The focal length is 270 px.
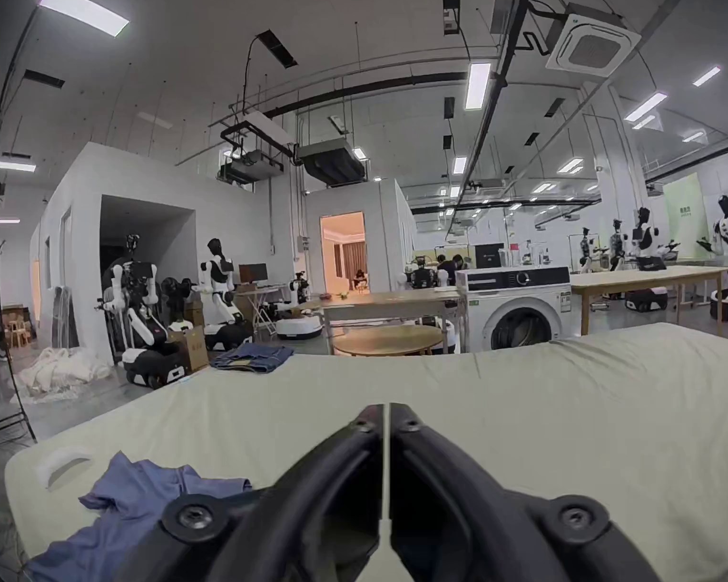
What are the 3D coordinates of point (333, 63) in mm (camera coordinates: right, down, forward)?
(-701, -4551, 4179)

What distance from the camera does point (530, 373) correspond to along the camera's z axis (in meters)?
0.640

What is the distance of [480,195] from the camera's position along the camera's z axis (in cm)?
778.1

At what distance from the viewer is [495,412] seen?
49.0 cm

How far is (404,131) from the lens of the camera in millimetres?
7258

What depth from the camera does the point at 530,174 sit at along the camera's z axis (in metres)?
7.302

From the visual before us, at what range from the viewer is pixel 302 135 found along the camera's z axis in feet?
19.830

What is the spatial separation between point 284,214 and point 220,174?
181.5cm

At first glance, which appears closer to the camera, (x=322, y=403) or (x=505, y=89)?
(x=322, y=403)

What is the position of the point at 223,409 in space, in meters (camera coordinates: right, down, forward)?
(-0.359, 0.298, 0.590)

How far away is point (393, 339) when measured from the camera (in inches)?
70.38

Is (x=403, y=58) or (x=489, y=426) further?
(x=403, y=58)

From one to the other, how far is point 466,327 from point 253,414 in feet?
3.664

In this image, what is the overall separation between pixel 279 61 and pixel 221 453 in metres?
6.148

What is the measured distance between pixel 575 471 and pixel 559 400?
239 mm

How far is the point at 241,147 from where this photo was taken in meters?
4.670

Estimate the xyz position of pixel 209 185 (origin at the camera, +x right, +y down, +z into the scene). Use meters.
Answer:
(-3.092, -2.062, 4.589)

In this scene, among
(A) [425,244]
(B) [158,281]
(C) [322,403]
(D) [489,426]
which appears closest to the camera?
(D) [489,426]

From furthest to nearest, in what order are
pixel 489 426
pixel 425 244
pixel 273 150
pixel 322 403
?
pixel 425 244
pixel 273 150
pixel 322 403
pixel 489 426

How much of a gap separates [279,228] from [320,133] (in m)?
3.278

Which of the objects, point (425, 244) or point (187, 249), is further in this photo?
point (425, 244)

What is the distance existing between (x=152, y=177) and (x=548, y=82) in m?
8.573

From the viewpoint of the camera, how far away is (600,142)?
13.644 ft
